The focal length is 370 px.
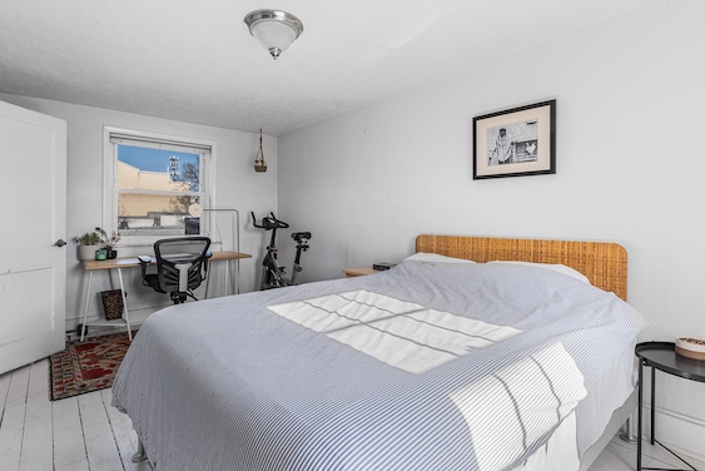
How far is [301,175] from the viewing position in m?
4.69

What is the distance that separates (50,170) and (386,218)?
2.91 metres

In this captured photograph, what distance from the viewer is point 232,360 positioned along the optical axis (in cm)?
121

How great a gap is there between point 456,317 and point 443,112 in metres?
1.86

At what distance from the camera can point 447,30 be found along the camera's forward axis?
7.37 ft

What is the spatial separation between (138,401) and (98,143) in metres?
3.31

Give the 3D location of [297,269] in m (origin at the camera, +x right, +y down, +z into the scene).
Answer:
(-0.65, 0.41, 4.39)

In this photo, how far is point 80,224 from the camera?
12.3 ft

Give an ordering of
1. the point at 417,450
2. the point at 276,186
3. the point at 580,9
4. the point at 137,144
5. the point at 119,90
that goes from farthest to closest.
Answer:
the point at 276,186, the point at 137,144, the point at 119,90, the point at 580,9, the point at 417,450

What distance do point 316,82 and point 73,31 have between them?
5.34 feet

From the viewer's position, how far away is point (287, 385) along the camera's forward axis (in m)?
1.03

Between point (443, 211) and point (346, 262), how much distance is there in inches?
53.6

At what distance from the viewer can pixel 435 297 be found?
219cm

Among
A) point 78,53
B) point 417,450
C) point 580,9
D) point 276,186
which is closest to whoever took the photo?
point 417,450

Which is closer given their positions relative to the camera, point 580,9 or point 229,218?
point 580,9

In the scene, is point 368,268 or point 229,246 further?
point 229,246

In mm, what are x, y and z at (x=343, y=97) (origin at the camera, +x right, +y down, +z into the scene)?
(-83, -1288, 3476)

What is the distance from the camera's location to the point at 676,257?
1.93 m

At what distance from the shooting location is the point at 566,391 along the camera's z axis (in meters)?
1.22

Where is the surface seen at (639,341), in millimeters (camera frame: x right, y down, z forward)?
(1589, 586, 2089)

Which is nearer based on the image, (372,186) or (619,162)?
(619,162)

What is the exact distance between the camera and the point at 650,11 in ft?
6.55

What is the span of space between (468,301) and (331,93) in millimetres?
2254
